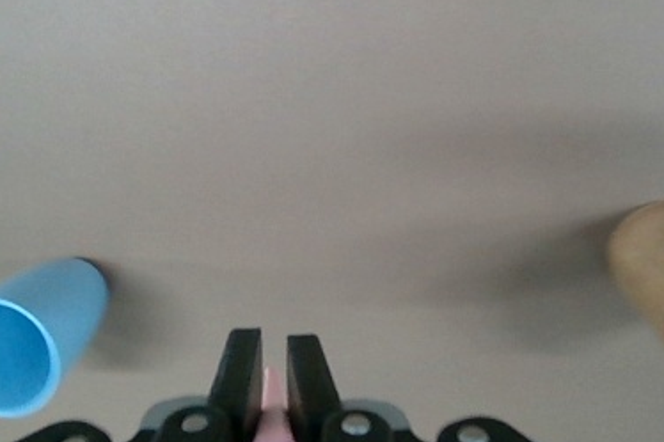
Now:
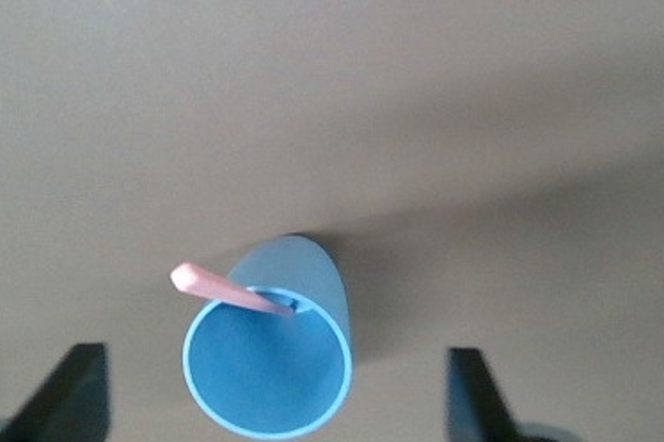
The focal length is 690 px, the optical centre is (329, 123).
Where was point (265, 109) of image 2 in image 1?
[75, 157]
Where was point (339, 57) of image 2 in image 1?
[139, 132]
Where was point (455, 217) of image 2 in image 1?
[206, 276]
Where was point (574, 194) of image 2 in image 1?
[300, 280]
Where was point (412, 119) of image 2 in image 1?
[186, 193]
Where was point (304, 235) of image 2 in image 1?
[90, 260]
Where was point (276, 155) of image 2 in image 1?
[77, 194]
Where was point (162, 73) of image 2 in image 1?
[2, 110]
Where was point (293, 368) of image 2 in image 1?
[42, 364]
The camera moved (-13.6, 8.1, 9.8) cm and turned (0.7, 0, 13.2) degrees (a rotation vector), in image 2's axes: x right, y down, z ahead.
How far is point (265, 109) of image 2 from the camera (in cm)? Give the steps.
In image 1: (75, 157)
Lens distortion: small
With the camera's turn undone = (75, 157) rotated by (-0.7, 0, -13.2) degrees = (90, 223)
Parallax in x = 90 - 265 = -175 px
Pixels from centre = 90 - 329 = -239 px
Depth = (focal length · move right - pixels from centre · move ahead) / parallax = (690 · (-13.6) - (-239) · 9.8) / (-175) = (-9384 - (-2342.2)) / (-175) = -7041.8 / (-175) = 40.2 cm
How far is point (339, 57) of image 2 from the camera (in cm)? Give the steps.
In image 1: (139, 132)
Lens distortion: small
With the camera's turn undone = (139, 132) rotated by (-0.7, 0, -13.2) degrees = (147, 184)
Parallax in x = 147 - 339 = -192 px
Pixels from centre = 147 - 329 = -182 px
Depth = (focal length · move right - pixels from centre · move ahead) / parallax = (690 · (-13.6) - (-182) · 9.8) / (-192) = (-9384 - (-1783.6)) / (-192) = -7600.4 / (-192) = 39.6 cm
